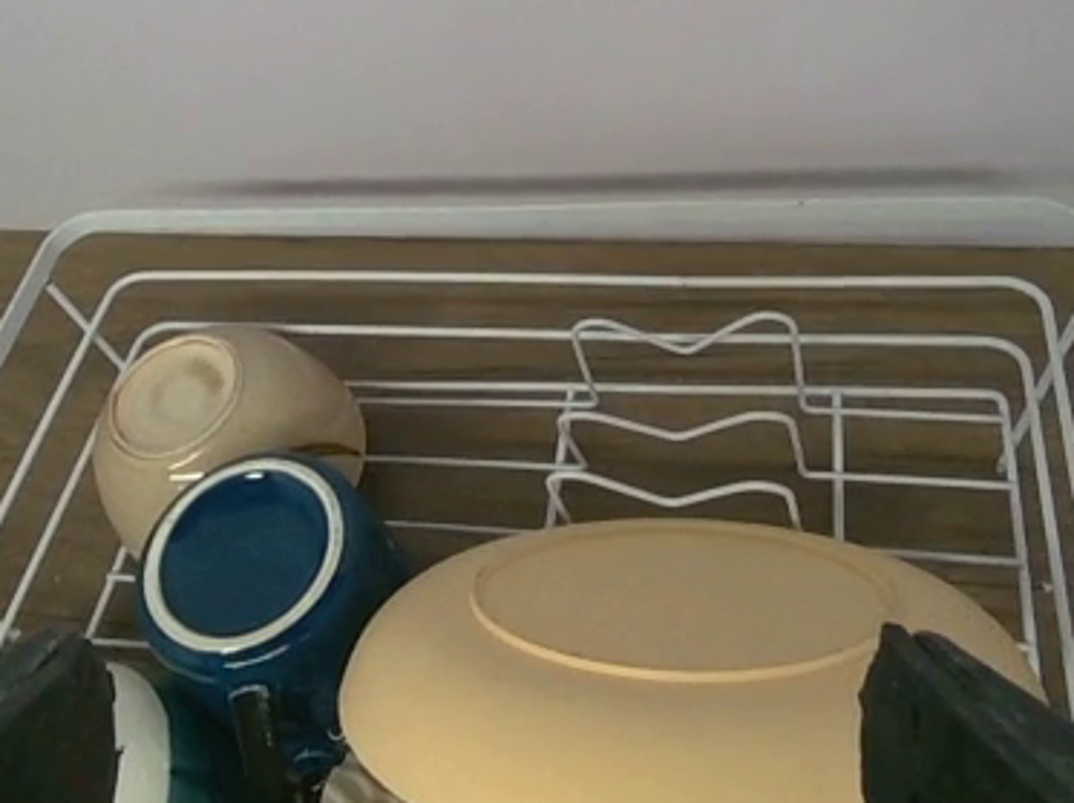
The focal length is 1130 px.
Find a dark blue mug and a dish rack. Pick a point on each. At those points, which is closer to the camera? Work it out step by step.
Dark blue mug: pixel (266, 568), depth ≈ 36.4 cm
Dish rack: pixel (888, 372), depth ≈ 47.7 cm
Compare the depths: 36.4 < 47.7
Answer: dark blue mug
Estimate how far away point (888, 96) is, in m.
0.458
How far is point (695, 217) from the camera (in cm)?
52.4
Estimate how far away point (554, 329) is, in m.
0.533
